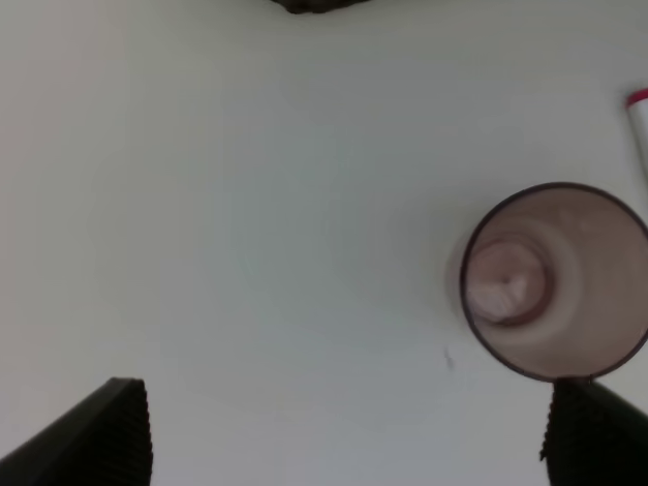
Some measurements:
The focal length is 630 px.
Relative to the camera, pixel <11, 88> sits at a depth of 13 in.
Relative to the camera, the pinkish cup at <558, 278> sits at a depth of 12 in.
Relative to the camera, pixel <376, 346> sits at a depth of 12 in.
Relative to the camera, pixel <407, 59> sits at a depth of 13 in.
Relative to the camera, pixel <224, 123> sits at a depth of 13 in.
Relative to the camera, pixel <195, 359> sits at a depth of 13 in.
